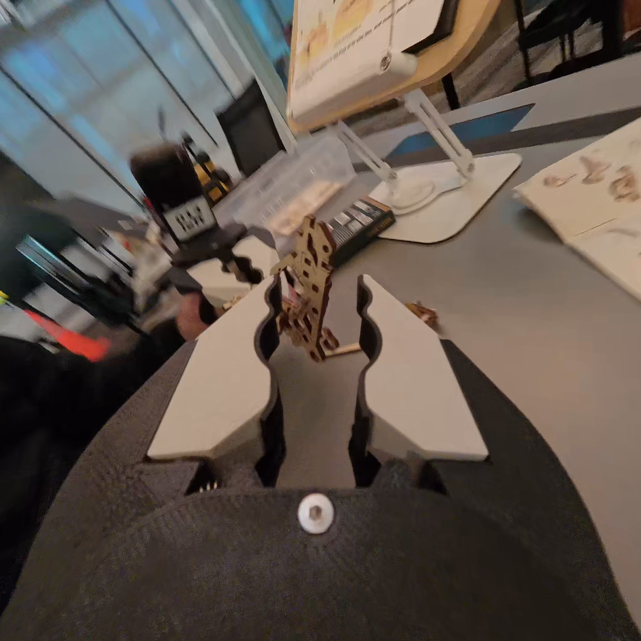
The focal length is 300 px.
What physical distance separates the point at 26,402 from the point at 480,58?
415.3 cm

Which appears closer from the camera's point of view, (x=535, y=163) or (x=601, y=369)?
(x=601, y=369)

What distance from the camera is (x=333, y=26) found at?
0.329 m

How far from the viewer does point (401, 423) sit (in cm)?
7.0

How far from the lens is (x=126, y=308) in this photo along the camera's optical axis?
6.690ft

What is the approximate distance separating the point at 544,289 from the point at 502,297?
0.093 feet

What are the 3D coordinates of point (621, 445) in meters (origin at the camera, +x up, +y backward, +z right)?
(-0.063, -0.156, 0.153)

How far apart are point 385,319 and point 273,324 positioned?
0.039m

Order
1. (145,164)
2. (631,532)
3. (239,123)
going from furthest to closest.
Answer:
(239,123)
(145,164)
(631,532)

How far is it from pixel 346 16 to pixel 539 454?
43.4 cm

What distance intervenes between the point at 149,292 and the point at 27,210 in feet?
10.467

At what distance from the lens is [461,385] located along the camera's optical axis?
0.079 meters

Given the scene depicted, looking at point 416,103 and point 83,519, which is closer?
point 83,519

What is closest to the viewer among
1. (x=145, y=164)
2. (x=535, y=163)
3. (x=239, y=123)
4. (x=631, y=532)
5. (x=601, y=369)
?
(x=631, y=532)

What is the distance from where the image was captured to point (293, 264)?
5.99 inches

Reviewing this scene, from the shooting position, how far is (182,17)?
3.972 m

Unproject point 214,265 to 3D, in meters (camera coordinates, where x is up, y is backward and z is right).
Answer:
(0.044, -0.236, -0.084)

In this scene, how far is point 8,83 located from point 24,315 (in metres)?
2.764

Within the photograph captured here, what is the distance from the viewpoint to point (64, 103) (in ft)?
12.190

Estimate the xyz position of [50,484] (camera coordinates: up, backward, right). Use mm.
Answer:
(-143, -272, -238)

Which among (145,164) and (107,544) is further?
(145,164)

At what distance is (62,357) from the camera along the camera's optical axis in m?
0.380

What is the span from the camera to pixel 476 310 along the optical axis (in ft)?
0.829
